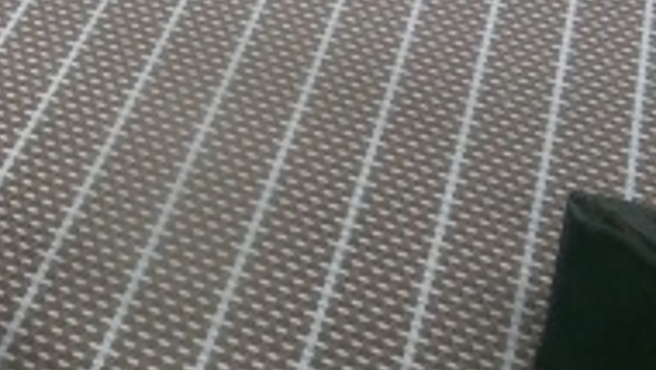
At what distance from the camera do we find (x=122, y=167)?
0.11 m

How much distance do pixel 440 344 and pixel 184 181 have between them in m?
0.04

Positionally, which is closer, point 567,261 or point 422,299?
point 567,261

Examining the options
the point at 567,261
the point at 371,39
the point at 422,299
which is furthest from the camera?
the point at 371,39

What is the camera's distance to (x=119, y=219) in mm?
107

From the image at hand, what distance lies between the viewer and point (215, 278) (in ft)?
0.35

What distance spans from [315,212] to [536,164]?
0.04 meters

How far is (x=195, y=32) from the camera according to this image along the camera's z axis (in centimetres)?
12.6

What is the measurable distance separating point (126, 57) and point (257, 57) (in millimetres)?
22

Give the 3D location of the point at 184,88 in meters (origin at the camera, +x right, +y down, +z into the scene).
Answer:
(-0.023, -0.016, 0.120)

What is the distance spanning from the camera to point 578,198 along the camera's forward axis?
0.09 meters

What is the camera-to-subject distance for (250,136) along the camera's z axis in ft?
0.39

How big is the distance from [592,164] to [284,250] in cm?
5.1

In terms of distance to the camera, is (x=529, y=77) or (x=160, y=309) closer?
(x=160, y=309)

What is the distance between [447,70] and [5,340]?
0.270ft

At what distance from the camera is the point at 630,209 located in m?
0.09

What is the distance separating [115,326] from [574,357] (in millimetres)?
56

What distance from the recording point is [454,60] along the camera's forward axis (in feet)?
0.43

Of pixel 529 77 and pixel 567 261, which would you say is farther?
pixel 529 77

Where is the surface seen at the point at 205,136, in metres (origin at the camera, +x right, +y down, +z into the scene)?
(-0.019, -0.008, 0.116)

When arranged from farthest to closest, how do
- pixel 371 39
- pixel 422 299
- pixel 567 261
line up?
1. pixel 371 39
2. pixel 422 299
3. pixel 567 261

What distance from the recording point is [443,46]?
0.13 metres

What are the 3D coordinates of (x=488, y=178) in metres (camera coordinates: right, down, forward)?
(0.024, -0.001, 0.122)
